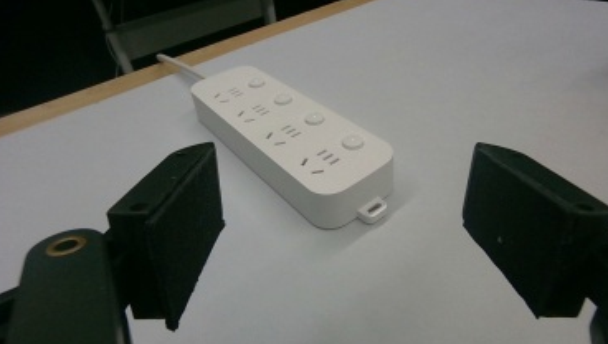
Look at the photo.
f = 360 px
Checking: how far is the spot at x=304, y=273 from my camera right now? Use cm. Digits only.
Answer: 20.9
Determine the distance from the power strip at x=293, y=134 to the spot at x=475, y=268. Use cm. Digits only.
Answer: 14.9
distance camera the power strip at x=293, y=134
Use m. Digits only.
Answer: 0.266
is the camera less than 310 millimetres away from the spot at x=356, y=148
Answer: Yes.
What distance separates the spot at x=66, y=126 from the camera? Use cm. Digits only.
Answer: 37.4
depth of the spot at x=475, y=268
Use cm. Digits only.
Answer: 19.7
